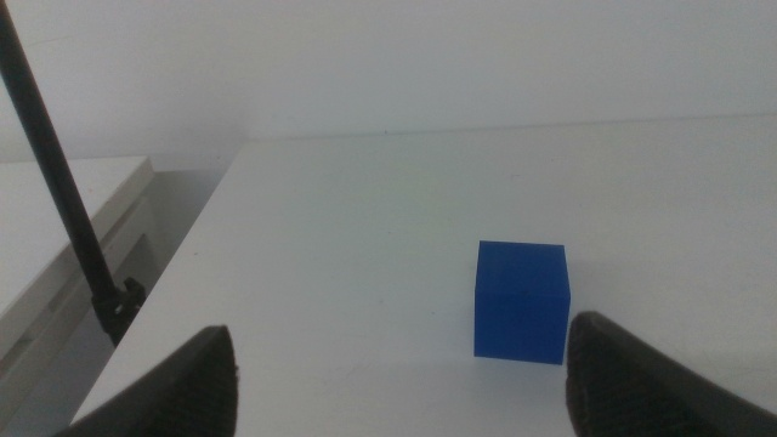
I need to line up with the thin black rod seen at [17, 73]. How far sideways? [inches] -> Left: 10.4 in.
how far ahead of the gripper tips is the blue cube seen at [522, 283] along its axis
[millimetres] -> 173 mm.
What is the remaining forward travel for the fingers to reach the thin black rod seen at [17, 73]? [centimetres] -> 29.8 cm.
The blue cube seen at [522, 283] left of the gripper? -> No.
